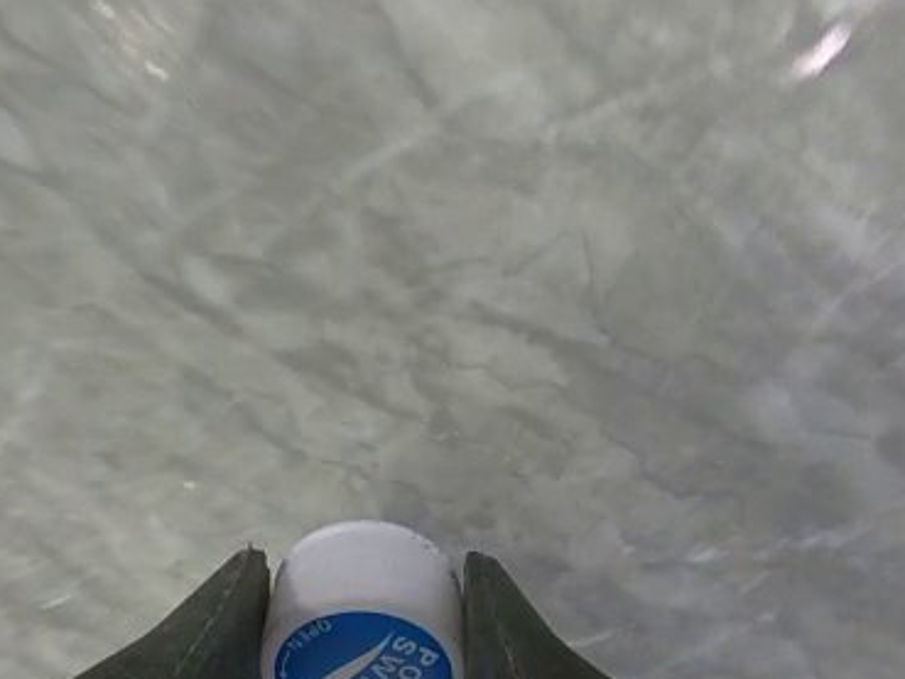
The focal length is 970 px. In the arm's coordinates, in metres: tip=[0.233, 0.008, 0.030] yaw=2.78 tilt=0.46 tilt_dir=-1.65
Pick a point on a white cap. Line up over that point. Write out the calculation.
White cap: pixel (361, 650)
Where the gripper would land: (363, 575)
Gap right in the image ≈ 0.004 m
Gap up in the image ≈ 0.001 m
Image right, in the arm's axes = (cos(yaw), sin(yaw)) = (cos(2.78), sin(2.78)) = (-0.935, 0.354)
Image up, in the arm's axes = (-sin(yaw), cos(yaw)) = (-0.354, -0.935)
Move = gap right · image right + gap up · image up = 0.004 · (-0.935, 0.354) + 0.001 · (-0.354, -0.935) = (-0.004, 0.000) m
New position = tip + move = (0.233, 0.008) + (-0.004, 0.000) = (0.229, 0.008) m
Distance to move = √((-0.004)² + 0.000²) = 0.004 m
Lined up to begin with (within 0.02 m)? 0.004 < 0.02, so yes
